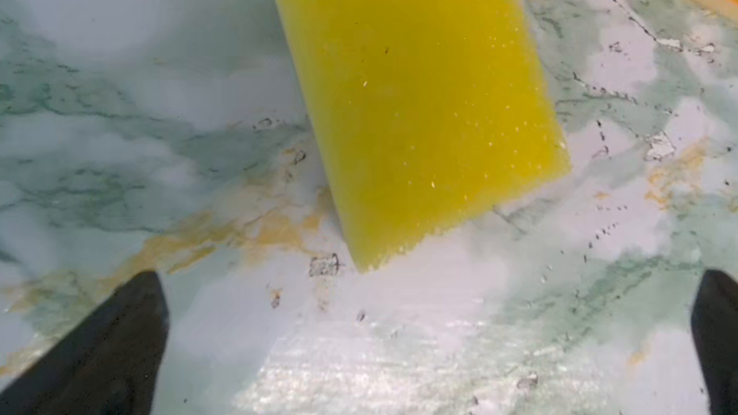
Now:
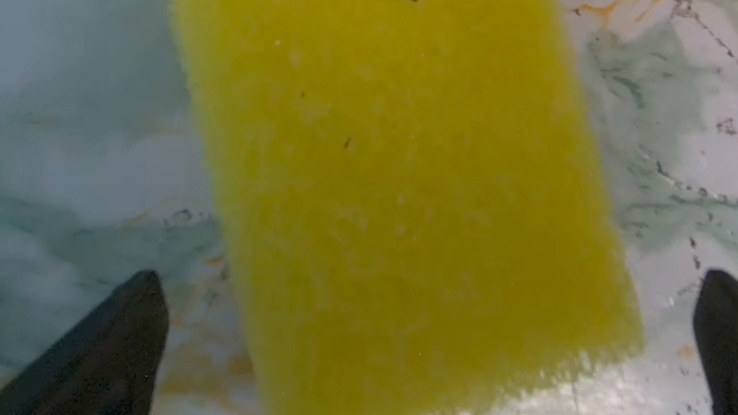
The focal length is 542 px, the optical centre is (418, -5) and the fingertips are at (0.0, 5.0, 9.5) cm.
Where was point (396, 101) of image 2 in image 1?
[415, 27]
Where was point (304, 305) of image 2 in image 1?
[367, 152]
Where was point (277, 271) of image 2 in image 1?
[348, 134]
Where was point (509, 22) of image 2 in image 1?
out of view
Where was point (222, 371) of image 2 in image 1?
[298, 226]
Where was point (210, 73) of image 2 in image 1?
[298, 11]
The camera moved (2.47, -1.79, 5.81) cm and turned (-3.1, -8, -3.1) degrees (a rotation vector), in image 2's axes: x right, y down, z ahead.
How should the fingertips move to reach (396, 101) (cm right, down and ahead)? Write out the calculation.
Same point in image 1: (415, 27)
Lens distortion: small
With the camera's turn undone = (415, 27) rotated by (3.1, 8, 3.1) degrees = (490, 0)
Shift in y = 0 - 101 = -101 px
Pixels from centre = 0 - (-5) = 5 px
Depth = (focal length · move down - pixels from centre · move ahead) / shift = (542 · (-1.79) - 5 · 5.81) / (-101) = (-970.18 - 29.05) / (-101) = -999.23 / (-101) = 9.9 cm
Right of the camera = (x - centre x) · depth / focal length = (396 - 418) · 9.9 / 542 = -0.4 cm
Down from the camera = (y - centre y) · depth / focal length = (101 - (-5)) · 9.9 / 542 = 1.9 cm
Offset = (right, down, depth) - fingertips = (-0.4, 1.9, 9.9) - (0.0, 5.0, 9.5) = (-0.4, -3.1, 0.4) cm
Between the fingers? no
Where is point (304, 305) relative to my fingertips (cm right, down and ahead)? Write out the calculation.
Same point in image 1: (367, 152)
Lens distortion: small
With the camera's turn undone = (367, 152) rotated by (3.1, 8, 3.1) degrees = (436, 119)
Shift in y = 119 - 305 = -186 px
Pixels from centre = 119 - (-5) = 124 px
Depth = (focal length · move down - pixels from centre · move ahead) / shift = (542 · (-1.79) - 124 · 5.81) / (-186) = (-970.18 - 720.44) / (-186) = -1690.62 / (-186) = 9.1 cm
Right of the camera ≈ -1.9 cm
Down from the camera ≈ 4.9 cm
Offset = (right, down, depth) - fingertips = (-1.9, 4.9, 9.1) - (0.0, 5.0, 9.5) = (-1.9, -0.1, -0.4) cm
Between the fingers? yes
